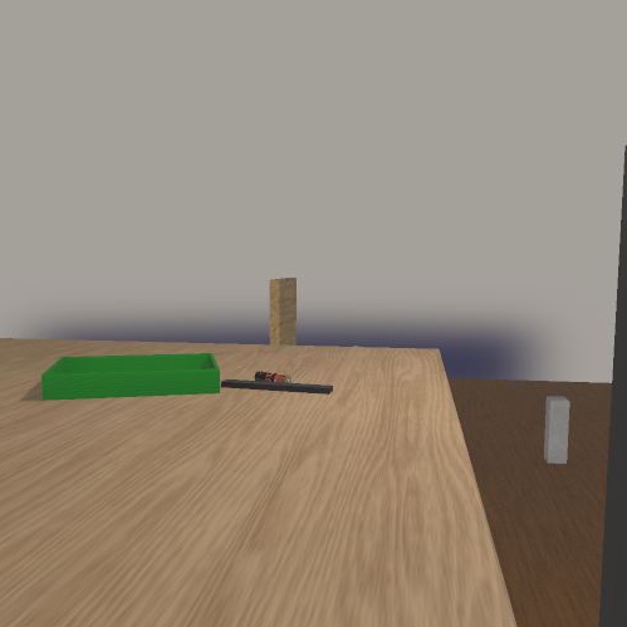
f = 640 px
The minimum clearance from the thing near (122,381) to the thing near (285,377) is 4.8 cm.
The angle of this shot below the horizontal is 5°.
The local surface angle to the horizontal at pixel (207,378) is 90°.
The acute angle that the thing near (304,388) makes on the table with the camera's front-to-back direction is 73°.
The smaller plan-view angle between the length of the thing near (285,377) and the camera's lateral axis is 37°.
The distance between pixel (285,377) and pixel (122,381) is 19.1 cm.
